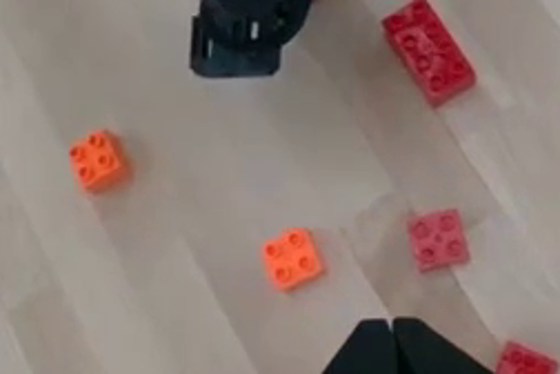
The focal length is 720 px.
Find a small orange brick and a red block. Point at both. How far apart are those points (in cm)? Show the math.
Small orange brick: at (290, 254), depth ≈ 46.1 cm
Red block: at (418, 36), depth ≈ 46.4 cm
Gap in the image plane ≈ 16.3 cm
Depth gap = 46.4 − 46.1 = 0.3 cm
Straight-line distance = √(gap in the image plane² + depth gap²) = √(16.3² + 0.3²) = 16.3 cm
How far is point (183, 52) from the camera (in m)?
0.516
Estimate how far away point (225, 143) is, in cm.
50.0
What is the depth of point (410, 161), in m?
0.471
